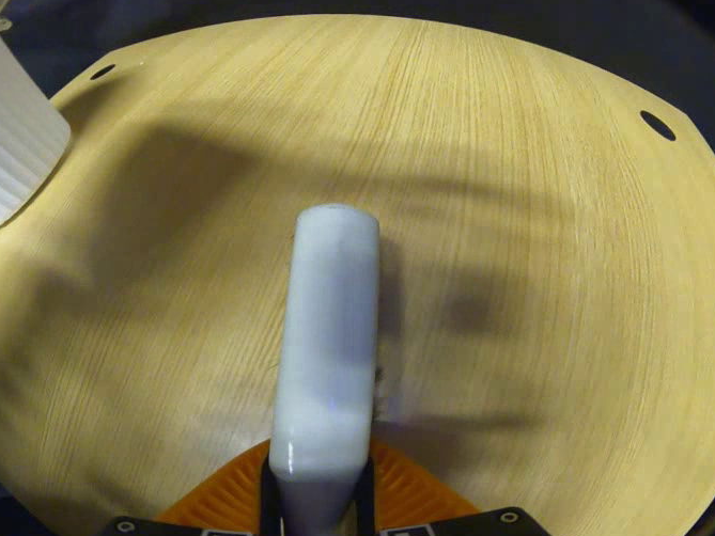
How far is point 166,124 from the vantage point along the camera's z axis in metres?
0.228

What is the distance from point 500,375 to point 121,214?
0.255m

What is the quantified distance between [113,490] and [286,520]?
121mm

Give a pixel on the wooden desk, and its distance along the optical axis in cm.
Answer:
(526, 254), 17.3 cm

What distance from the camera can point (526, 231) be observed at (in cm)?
17.9

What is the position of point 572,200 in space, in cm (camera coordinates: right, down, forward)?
(14.2, -5.2, 18.8)

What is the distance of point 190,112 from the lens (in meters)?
0.232

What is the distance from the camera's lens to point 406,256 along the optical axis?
17.3cm

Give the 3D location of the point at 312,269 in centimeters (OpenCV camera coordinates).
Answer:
(-1.6, 0.1, 12.0)

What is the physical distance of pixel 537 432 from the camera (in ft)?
0.442

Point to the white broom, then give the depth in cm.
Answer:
(325, 328), 11.1 cm

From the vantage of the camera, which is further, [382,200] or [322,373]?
[382,200]

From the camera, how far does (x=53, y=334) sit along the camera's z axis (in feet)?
0.508

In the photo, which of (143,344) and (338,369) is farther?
(143,344)

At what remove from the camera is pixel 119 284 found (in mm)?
169

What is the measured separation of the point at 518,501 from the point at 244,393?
15.6 cm

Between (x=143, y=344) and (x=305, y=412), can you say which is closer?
(x=305, y=412)

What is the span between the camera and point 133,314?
0.162m

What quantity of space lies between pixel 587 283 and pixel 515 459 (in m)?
0.114
